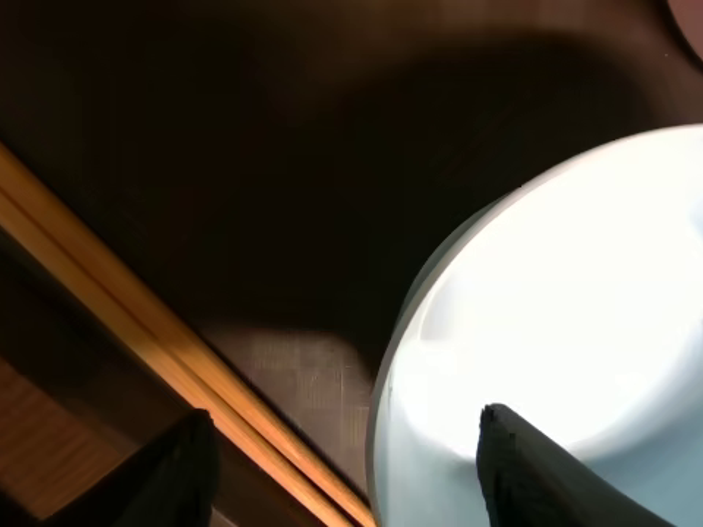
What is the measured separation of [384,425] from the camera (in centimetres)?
9.2

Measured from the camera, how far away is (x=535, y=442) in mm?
72

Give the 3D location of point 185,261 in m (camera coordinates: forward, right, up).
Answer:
(0.128, -0.045, 0.001)

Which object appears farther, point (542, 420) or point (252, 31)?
point (542, 420)

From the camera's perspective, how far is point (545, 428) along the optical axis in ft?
0.463

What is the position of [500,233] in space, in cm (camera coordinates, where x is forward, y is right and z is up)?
(12.4, 3.8, 0.8)

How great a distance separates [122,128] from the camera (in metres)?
0.120

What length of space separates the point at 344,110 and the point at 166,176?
50 millimetres

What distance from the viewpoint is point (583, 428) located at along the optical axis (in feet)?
0.466

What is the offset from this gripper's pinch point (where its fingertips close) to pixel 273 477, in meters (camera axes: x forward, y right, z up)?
(0.045, -0.019, -0.030)

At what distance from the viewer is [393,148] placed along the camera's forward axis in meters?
0.125

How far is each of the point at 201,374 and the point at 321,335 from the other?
0.035m

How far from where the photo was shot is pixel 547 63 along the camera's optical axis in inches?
4.84

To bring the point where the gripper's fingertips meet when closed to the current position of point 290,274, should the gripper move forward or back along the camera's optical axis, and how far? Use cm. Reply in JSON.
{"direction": "forward", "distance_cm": 3.5}

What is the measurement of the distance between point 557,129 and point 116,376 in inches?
5.48

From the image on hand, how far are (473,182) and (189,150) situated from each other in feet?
0.247

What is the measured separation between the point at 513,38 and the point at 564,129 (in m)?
0.027

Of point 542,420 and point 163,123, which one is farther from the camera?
point 542,420

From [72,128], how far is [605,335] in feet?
0.508

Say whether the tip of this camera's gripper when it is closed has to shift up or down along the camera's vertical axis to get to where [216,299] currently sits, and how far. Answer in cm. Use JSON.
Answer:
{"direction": "up", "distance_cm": 2.4}

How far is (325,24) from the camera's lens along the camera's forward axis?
0.118 m

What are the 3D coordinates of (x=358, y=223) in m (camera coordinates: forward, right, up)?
(0.129, 0.002, 0.011)

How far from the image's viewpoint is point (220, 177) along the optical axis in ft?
0.407

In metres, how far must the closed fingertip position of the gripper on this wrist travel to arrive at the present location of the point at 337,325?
0.043

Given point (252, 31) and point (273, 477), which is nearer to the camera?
point (252, 31)
